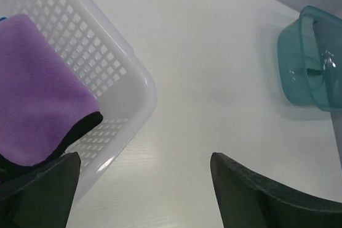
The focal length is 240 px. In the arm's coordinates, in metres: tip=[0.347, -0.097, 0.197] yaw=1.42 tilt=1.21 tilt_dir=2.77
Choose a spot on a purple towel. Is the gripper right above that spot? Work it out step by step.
Purple towel: pixel (18, 90)
Where the gripper would land: (101, 169)
Error right in the image ~ -0.077 m
Error up in the image ~ 0.079 m
Image right, in the arm's axes = (cos(yaw), sin(yaw)) = (cos(1.42), sin(1.42)) = (0.150, 0.989)
Image up, in the arm's axes = (-sin(yaw), cos(yaw)) = (-0.989, 0.150)
Move = error right * image right + error up * image up = -0.077 * (0.150, 0.989) + 0.079 * (-0.989, 0.150) = (-0.090, -0.064) m
Target = tip + move = (0.347, -0.097) + (-0.090, -0.064) = (0.257, -0.161) m
Distance to move = sqrt((-0.090)**2 + (-0.064)**2) = 0.110 m
Lined up (within 0.02 m)? 0.110 >= 0.02, so no
